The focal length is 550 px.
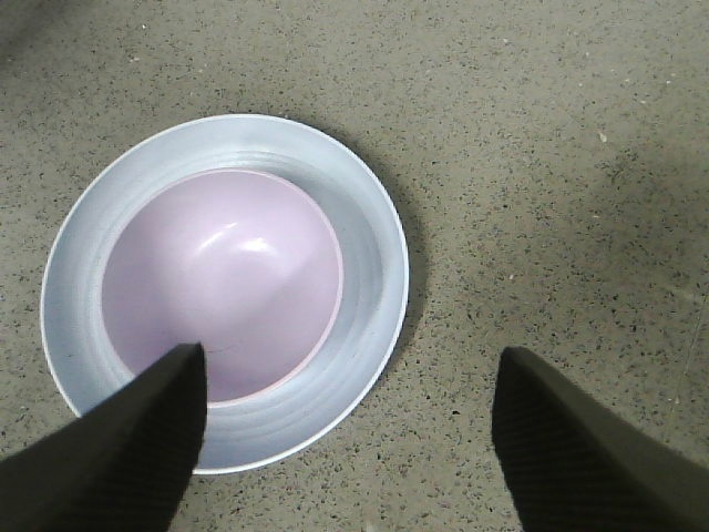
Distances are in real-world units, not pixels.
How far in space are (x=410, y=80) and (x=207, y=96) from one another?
15.4cm

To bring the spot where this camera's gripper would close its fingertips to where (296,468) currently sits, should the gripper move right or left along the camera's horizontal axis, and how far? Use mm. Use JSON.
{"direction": "left", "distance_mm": 35}

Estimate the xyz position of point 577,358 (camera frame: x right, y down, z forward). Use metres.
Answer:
(0.132, 0.067, 0.332)

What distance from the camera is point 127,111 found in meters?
0.419

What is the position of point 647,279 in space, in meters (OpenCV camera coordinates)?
(0.181, 0.021, 0.347)

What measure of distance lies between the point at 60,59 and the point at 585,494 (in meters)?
0.488

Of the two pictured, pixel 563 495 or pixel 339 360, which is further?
pixel 339 360

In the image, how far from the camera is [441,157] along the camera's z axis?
0.389m

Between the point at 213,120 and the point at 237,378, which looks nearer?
the point at 237,378

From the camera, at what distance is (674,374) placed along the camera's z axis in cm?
32.5

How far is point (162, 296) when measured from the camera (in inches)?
13.35

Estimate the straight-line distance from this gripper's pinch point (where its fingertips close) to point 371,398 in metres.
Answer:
0.219

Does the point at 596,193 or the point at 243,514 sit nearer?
the point at 243,514

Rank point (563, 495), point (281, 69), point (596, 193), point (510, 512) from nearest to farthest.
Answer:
point (563, 495) → point (510, 512) → point (596, 193) → point (281, 69)

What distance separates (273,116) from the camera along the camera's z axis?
410mm

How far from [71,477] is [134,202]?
0.329 metres

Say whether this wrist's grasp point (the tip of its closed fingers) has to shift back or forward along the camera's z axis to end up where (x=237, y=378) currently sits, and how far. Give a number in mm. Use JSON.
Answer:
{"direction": "forward", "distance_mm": 187}

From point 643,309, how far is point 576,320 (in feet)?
0.134

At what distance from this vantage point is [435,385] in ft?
1.086

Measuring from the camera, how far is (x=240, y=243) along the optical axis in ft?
1.173

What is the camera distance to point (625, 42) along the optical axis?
41.6 cm

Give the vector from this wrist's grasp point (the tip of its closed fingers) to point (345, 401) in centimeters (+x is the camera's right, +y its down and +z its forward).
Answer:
(-0.6, 5.7, 18.9)

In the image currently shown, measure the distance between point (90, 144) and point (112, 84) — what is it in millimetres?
54

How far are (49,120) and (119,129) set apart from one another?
0.185 ft

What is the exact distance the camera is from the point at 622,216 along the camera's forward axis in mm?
364

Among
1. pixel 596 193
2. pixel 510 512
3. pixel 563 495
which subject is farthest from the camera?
pixel 596 193

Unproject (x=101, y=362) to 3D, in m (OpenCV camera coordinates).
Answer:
(-0.154, 0.071, 0.335)
